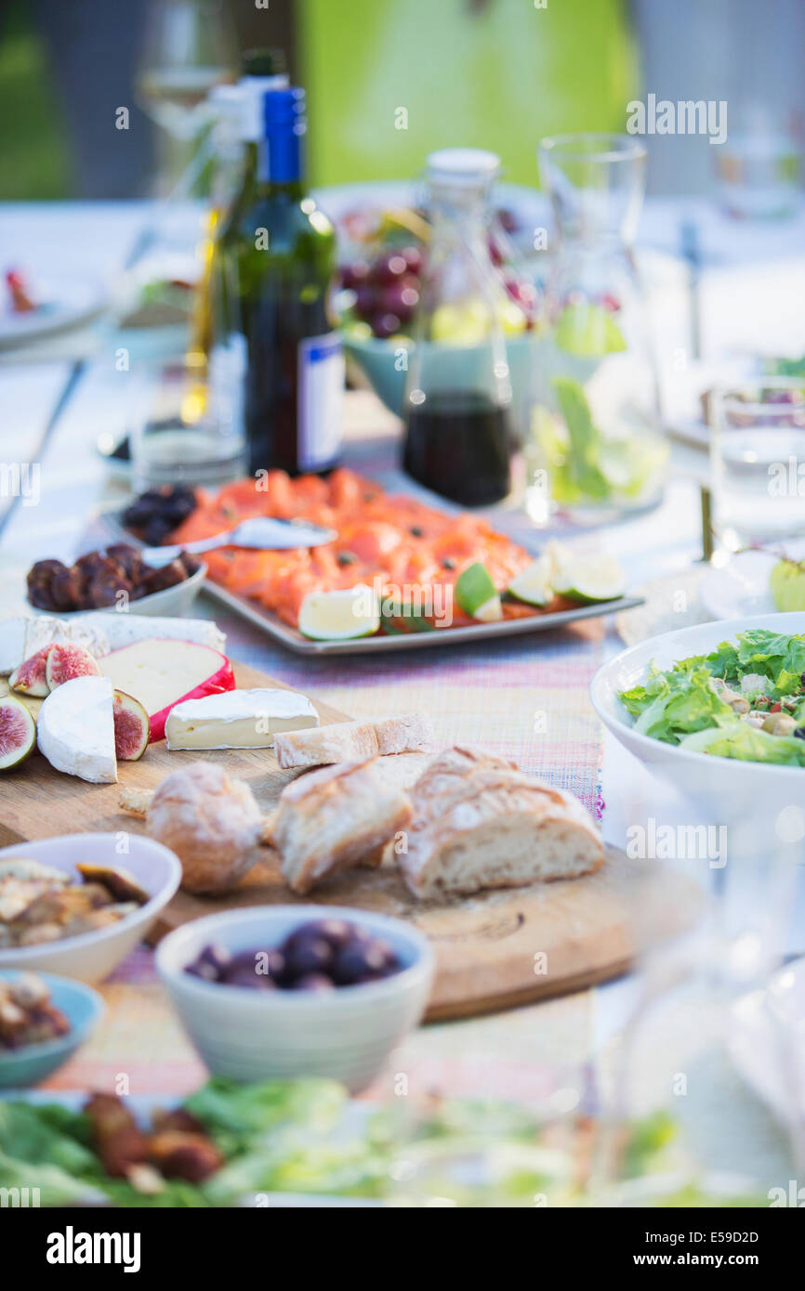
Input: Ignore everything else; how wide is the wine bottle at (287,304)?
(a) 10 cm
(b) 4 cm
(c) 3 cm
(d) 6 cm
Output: (d) 6 cm
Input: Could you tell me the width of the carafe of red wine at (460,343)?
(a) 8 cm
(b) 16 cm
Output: (a) 8 cm
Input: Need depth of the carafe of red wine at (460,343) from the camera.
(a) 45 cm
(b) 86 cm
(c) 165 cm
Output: (c) 165 cm
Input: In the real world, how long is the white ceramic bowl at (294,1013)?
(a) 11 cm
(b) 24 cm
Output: (a) 11 cm
